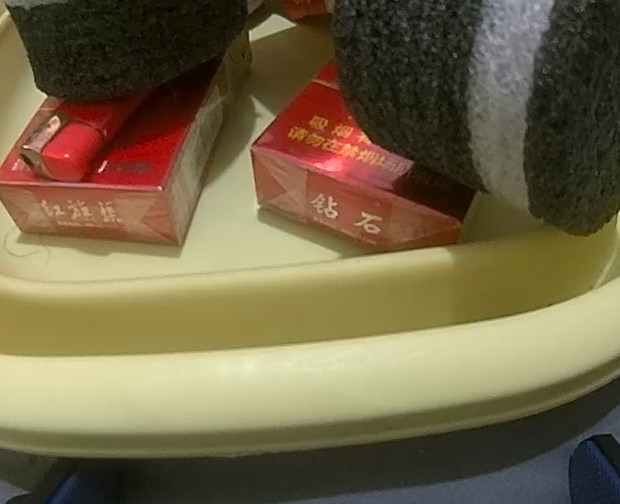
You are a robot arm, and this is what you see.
**Need to know the nearer one: the spot at pixel (338, 380) or the spot at pixel (343, 139).
Options: the spot at pixel (338, 380) | the spot at pixel (343, 139)**
the spot at pixel (338, 380)

**Need to know the nearer one: the spot at pixel (422, 54) or the spot at pixel (35, 269).
Options: the spot at pixel (35, 269) | the spot at pixel (422, 54)**
the spot at pixel (422, 54)

**Need to know the nearer one: the spot at pixel (411, 105) or the spot at pixel (309, 122).
Options: the spot at pixel (309, 122) | the spot at pixel (411, 105)**
the spot at pixel (411, 105)

**Could you tell me how far apart the spot at pixel (309, 122) and the spot at pixel (35, 269) really are?
Options: 35 mm | 88 mm | 55 mm**
88 mm

**Estimate the real-world distance between the spot at pixel (67, 13) and the spot at pixel (338, 380).
Options: 59 mm | 104 mm**
104 mm

